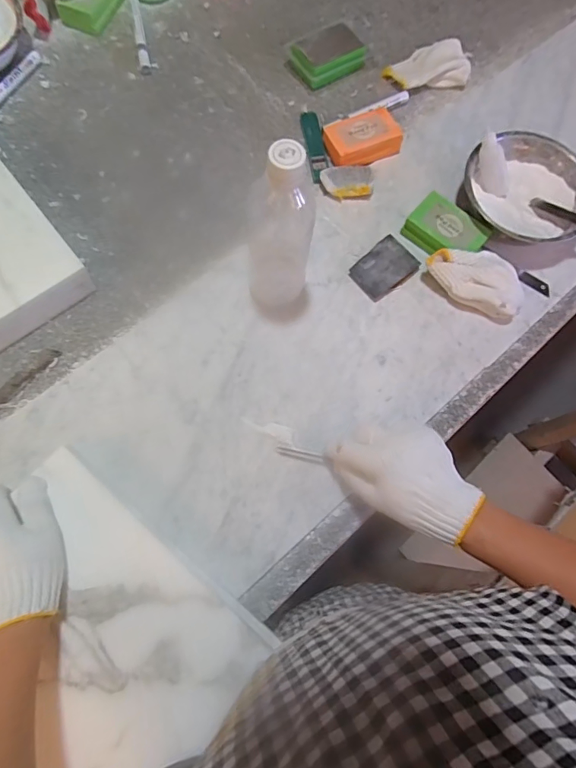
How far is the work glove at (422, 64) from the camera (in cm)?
65.8
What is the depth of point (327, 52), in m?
0.619
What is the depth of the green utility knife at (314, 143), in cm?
60.9
